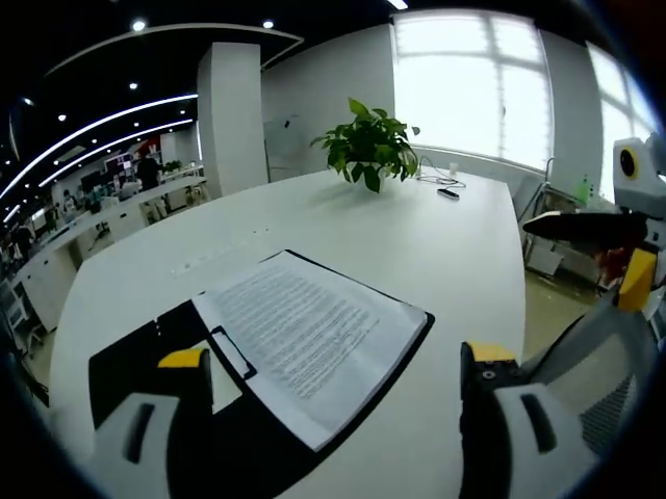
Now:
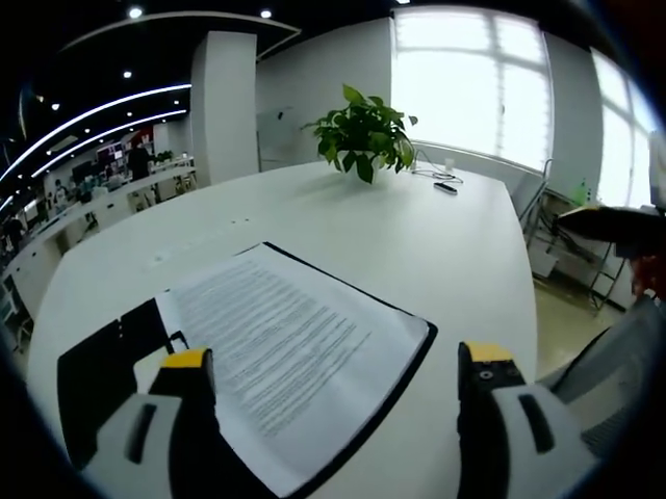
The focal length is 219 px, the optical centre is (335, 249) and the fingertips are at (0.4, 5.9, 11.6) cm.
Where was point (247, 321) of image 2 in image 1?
[280, 314]
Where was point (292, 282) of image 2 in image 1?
[315, 282]
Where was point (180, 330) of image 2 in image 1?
[221, 324]
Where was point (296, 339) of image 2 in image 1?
[321, 325]
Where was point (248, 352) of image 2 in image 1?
[283, 338]
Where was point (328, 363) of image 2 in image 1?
[348, 342]
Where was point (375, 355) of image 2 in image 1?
[383, 334]
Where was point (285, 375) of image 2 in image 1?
[315, 353]
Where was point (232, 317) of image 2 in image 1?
[267, 312]
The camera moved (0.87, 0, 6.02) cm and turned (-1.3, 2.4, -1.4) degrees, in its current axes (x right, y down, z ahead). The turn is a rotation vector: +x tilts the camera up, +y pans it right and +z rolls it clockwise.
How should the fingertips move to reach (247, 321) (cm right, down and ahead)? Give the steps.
Match in image 1: (280, 314)
Lens distortion: too large to triangulate
Depth ≈ 21.3 cm
Right of the camera ≈ -9.5 cm
Down from the camera ≈ 7.8 cm
Offset = (right, down, depth) - fingertips = (-9.5, 7.8, 21.3) - (0.4, 5.9, 11.6) = (-9.9, 1.9, 9.7) cm
Between the fingers? no
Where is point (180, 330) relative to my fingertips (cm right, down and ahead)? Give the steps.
Match in image 1: (221, 324)
Lens distortion: too large to triangulate
Depth ≈ 19.2 cm
Right of the camera ≈ -17.7 cm
Down from the camera ≈ 9.3 cm
Offset = (right, down, depth) - fingertips = (-17.7, 9.3, 19.2) - (0.4, 5.9, 11.6) = (-18.1, 3.4, 7.6) cm
Between the fingers? no
